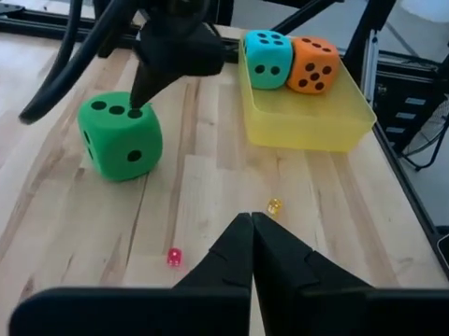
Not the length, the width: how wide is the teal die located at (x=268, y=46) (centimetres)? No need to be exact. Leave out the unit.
8
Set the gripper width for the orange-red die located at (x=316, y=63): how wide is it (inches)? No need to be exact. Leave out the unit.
3
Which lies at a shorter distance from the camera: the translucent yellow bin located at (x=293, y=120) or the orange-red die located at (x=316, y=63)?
translucent yellow bin
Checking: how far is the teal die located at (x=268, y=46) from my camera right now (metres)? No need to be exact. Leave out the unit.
0.51
